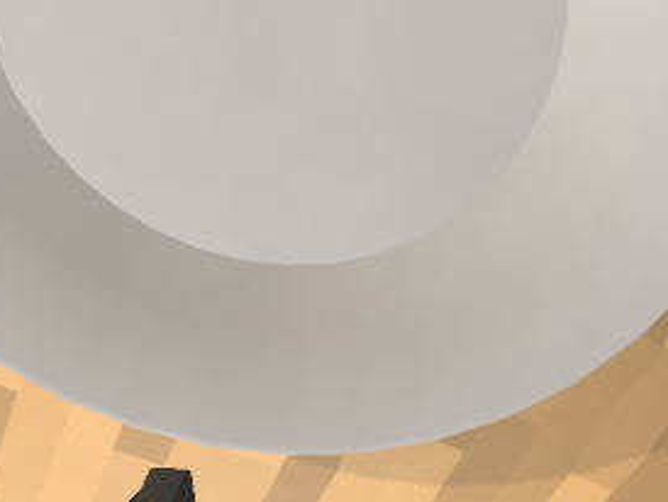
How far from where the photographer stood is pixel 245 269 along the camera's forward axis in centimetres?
26.7

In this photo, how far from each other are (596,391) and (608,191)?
71mm

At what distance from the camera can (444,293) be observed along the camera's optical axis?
10.11 inches

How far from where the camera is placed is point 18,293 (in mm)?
267

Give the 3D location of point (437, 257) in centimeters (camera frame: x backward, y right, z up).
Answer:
(-25.5, 2.8, -0.2)

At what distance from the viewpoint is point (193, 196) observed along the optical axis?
0.850 ft

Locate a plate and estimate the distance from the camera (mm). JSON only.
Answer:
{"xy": [269, 10], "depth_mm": 233}

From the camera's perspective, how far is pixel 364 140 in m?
0.245

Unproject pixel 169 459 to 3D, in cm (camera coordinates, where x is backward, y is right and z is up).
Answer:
(-30.9, -5.1, -6.6)

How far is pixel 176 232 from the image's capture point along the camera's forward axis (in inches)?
10.43

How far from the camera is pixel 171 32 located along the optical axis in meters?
0.239

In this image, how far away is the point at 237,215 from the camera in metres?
0.260
